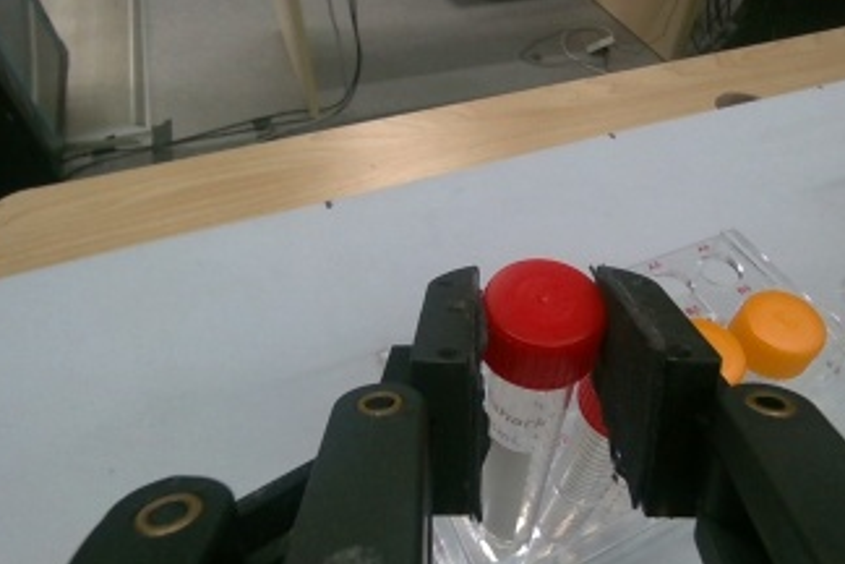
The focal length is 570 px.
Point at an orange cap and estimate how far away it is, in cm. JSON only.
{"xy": [778, 327], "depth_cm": 13.8}
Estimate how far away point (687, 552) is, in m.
0.221
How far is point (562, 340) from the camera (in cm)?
9.7
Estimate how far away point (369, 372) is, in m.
0.266
